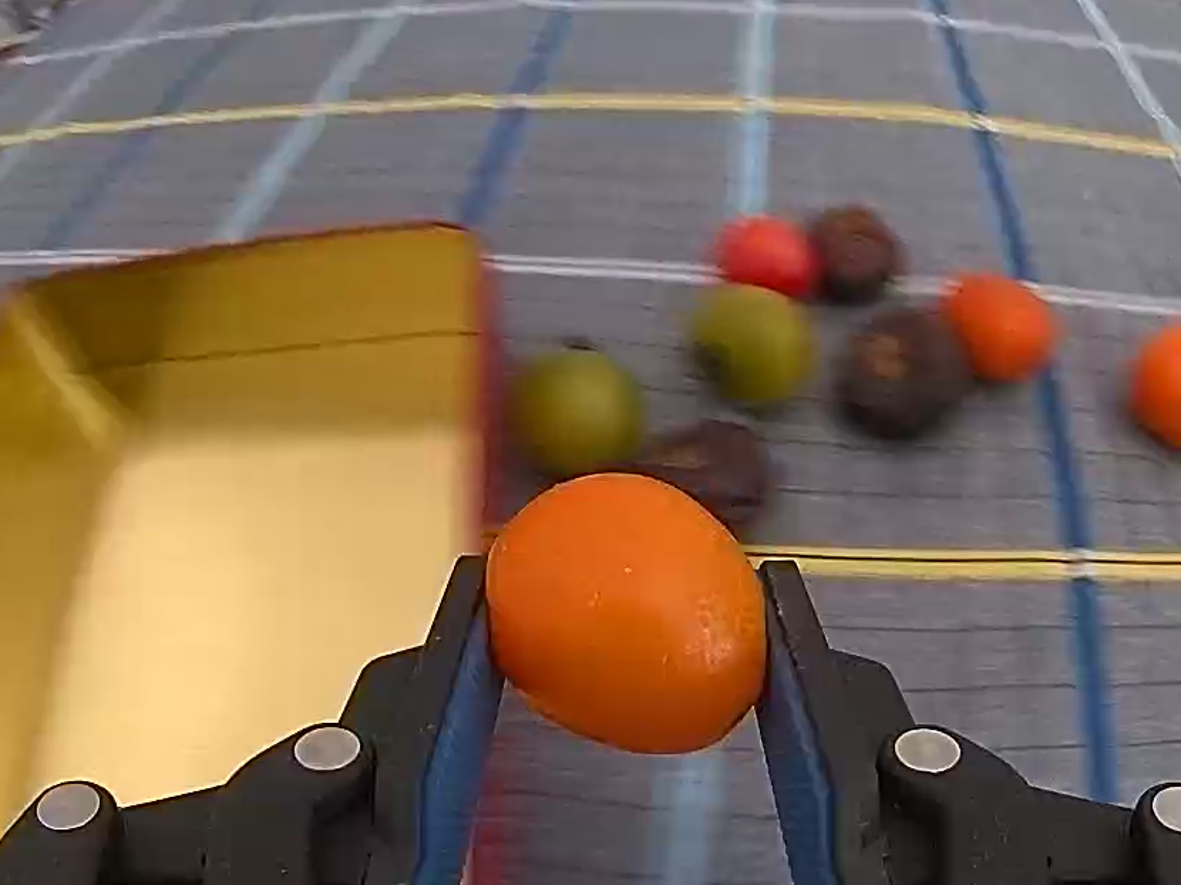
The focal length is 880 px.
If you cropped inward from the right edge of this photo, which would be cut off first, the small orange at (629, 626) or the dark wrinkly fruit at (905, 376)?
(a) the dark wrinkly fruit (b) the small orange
(a) the dark wrinkly fruit
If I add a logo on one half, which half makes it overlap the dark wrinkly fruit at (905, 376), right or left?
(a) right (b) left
(a) right
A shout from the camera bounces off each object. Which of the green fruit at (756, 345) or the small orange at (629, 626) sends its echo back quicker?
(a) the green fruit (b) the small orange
(b) the small orange
